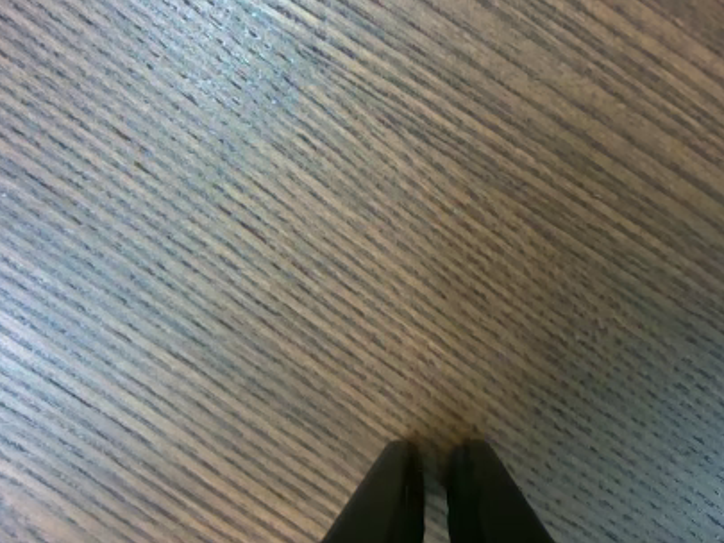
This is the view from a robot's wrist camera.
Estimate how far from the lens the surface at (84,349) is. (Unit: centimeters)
10.2 cm.
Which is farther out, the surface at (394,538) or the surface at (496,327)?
The surface at (496,327).
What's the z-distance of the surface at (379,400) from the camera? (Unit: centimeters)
9.8 cm.
